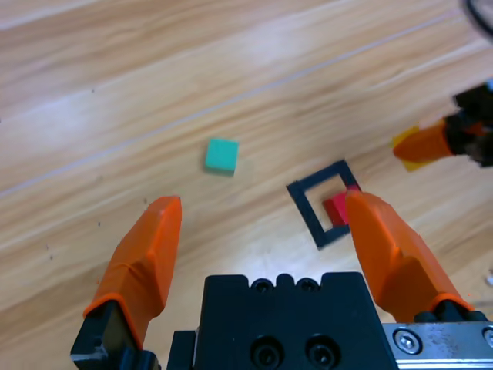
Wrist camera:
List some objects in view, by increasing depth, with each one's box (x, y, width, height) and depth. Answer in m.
green cube: [205, 139, 34, 37], 0.402 m
red cube: [323, 186, 37, 41], 0.421 m
black square frame: [287, 160, 74, 90], 0.444 m

